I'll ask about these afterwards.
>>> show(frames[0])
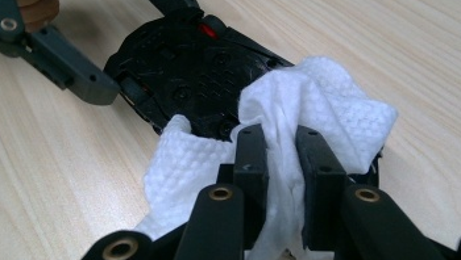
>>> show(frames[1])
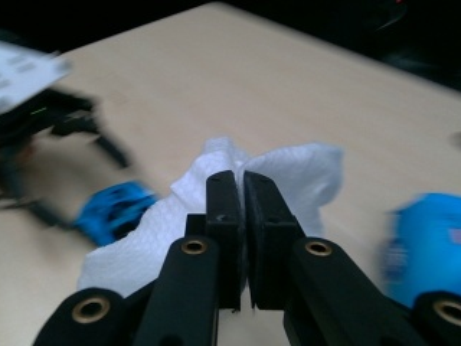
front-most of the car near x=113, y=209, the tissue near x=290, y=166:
tissue
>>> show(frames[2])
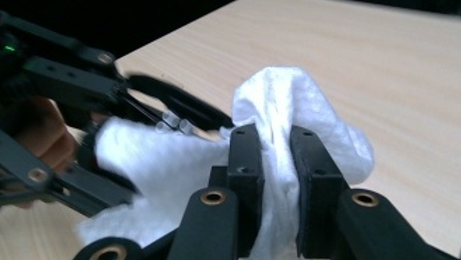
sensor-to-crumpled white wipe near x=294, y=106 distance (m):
0.111
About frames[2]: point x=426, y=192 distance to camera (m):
0.216
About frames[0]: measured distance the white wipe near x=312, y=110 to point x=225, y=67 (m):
0.057
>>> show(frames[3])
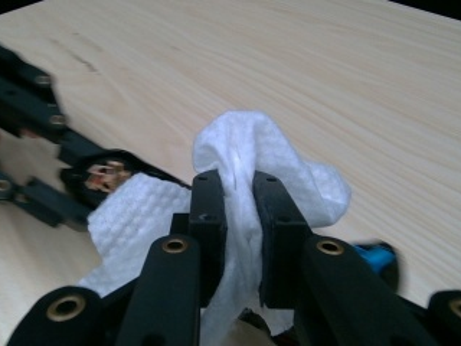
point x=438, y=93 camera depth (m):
0.279
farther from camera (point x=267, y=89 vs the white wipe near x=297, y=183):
point x=267, y=89
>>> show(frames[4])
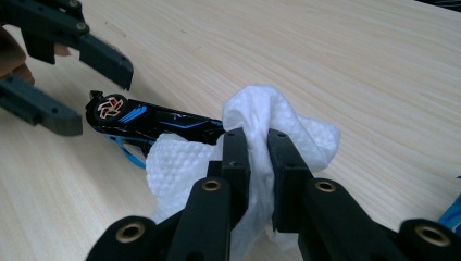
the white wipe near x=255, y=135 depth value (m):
0.093
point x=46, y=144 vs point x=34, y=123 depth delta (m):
0.087
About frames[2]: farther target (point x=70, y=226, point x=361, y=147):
point x=70, y=226
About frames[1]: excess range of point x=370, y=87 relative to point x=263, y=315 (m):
0.230
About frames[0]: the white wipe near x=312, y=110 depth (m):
0.099
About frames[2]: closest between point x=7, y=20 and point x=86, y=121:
point x=7, y=20
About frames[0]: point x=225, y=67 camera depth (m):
0.141
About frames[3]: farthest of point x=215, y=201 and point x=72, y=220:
point x=72, y=220
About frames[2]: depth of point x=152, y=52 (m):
0.495
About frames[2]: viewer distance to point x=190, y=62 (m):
0.440
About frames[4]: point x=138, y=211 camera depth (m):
0.173
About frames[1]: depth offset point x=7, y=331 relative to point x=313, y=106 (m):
-0.215
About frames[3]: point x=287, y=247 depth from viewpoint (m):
0.074
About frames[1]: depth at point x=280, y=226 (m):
0.072
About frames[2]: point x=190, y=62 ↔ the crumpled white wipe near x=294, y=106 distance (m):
0.351
